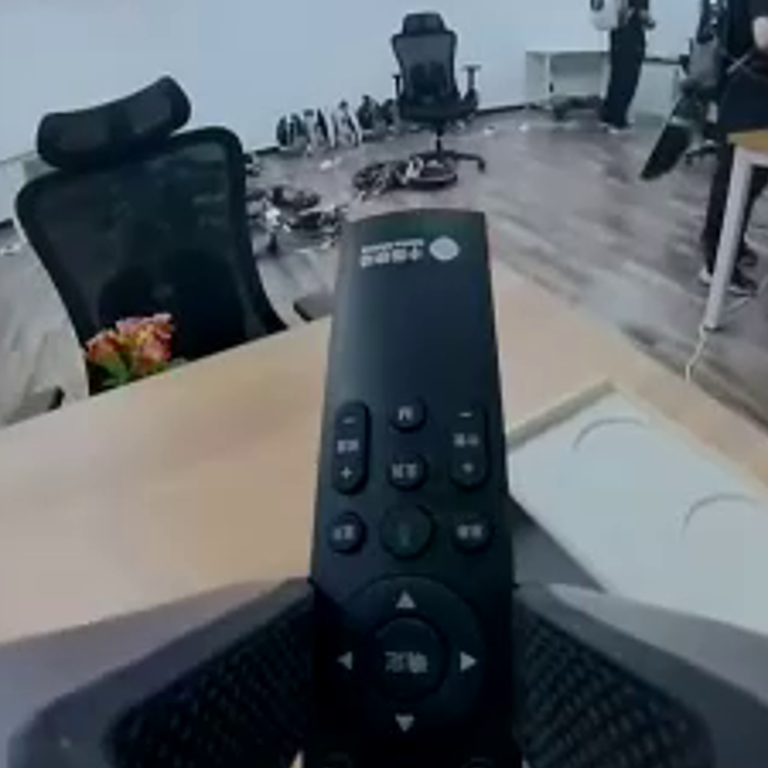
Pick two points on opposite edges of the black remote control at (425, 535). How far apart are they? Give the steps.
True span ≈ 4.0 cm
Edge pixels: (315, 535), (506, 535)
Apparent span = 506 - 315 = 191 px
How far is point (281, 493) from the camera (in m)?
0.45
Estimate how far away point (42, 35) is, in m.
3.55
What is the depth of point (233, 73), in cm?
440.6
